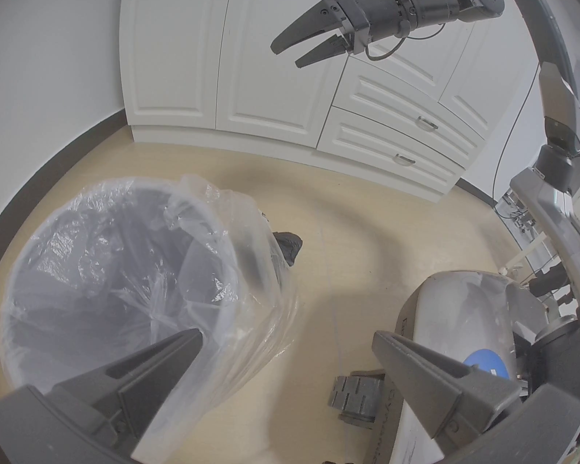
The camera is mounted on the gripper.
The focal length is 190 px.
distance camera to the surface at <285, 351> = 0.31 metres.
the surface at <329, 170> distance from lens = 0.81 metres.
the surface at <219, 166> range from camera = 0.64 metres.
